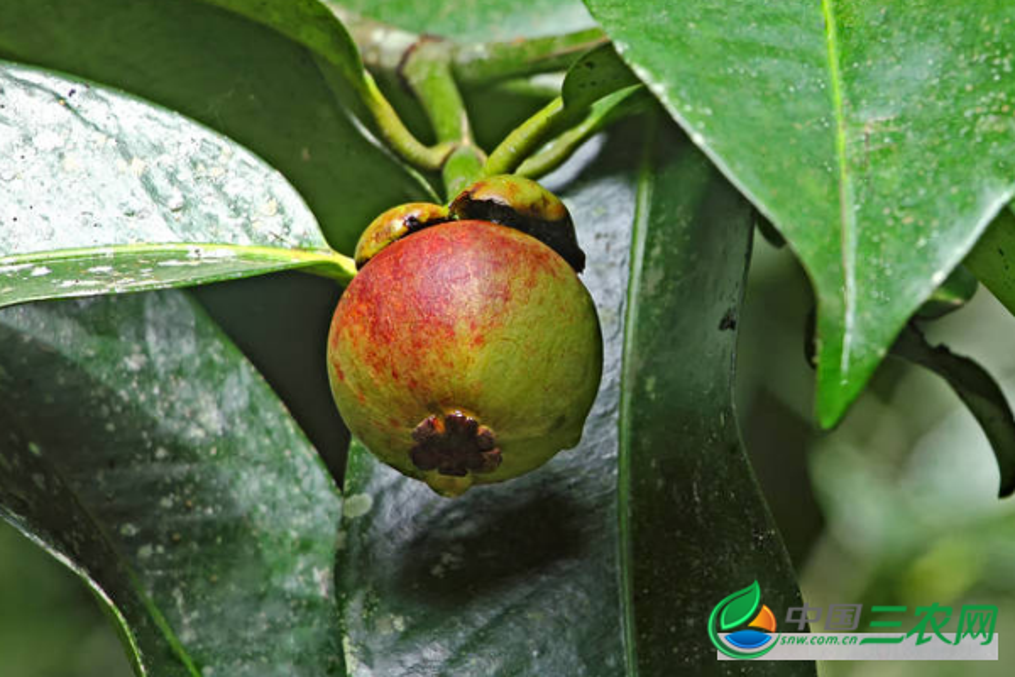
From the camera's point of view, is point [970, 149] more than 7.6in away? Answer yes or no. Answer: yes
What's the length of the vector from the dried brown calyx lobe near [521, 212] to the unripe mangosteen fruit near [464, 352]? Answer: approximately 1.4in
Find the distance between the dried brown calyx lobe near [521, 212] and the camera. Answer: approximately 13.3in
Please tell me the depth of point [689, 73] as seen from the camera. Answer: approximately 11.5in
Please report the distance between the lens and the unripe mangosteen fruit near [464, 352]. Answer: approximately 12.4in
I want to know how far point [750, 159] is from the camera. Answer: approximately 10.9in
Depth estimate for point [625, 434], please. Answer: approximately 14.8in
